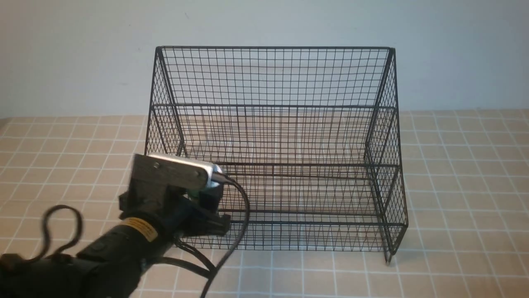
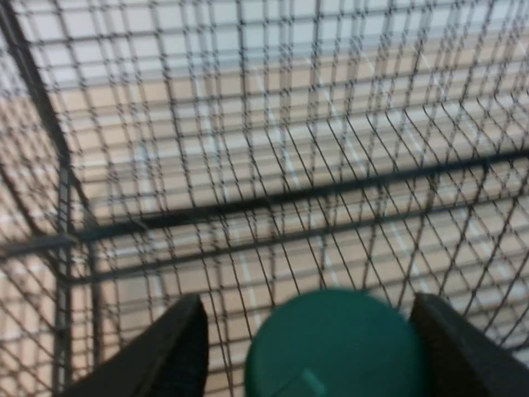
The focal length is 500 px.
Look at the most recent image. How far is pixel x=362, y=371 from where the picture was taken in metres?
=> 0.095
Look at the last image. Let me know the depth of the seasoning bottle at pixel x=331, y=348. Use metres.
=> 0.099
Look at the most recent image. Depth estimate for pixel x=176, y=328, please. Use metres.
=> 0.096
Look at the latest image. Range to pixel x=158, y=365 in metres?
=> 0.083
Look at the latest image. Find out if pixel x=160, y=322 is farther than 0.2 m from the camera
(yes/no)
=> no
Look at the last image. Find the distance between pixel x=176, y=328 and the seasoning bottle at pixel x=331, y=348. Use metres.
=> 0.031
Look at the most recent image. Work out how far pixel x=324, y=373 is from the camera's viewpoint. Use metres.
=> 0.095
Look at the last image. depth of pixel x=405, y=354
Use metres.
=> 0.098
